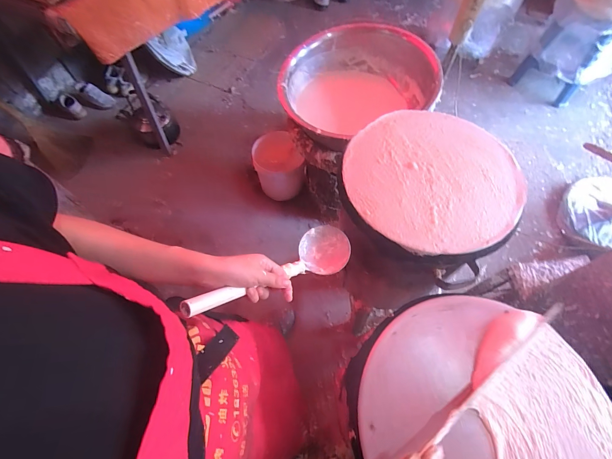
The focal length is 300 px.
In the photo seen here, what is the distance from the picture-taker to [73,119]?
1821 millimetres

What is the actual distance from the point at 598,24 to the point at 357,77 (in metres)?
1.400

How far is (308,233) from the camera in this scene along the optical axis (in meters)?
0.580

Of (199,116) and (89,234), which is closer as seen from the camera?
(89,234)

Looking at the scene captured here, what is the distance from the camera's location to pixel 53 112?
1815 millimetres

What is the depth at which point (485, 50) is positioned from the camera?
1883mm

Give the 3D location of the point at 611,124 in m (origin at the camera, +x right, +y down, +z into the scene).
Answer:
(1.835, -0.628, 1.817)

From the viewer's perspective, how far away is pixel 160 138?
5.362 ft

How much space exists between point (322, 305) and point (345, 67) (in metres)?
0.986

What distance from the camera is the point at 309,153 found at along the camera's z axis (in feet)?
3.410

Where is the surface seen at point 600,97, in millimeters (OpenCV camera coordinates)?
(1849, -828, 1897)

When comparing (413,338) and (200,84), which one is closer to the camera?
(413,338)

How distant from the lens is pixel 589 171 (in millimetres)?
1636

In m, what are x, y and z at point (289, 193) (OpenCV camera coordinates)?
(-0.081, -0.176, 1.493)

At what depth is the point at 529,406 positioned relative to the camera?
17.71 inches

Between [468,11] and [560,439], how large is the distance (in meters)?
1.184

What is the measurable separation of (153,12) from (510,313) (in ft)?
5.221

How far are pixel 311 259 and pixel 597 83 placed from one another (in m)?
2.479

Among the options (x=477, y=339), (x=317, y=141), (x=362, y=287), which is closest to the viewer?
(x=477, y=339)

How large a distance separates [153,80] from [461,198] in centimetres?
194.0

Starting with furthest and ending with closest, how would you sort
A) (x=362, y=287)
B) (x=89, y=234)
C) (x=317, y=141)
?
(x=317, y=141) > (x=362, y=287) > (x=89, y=234)

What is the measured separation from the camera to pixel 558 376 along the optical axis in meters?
0.472

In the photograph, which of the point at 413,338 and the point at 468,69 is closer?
the point at 413,338
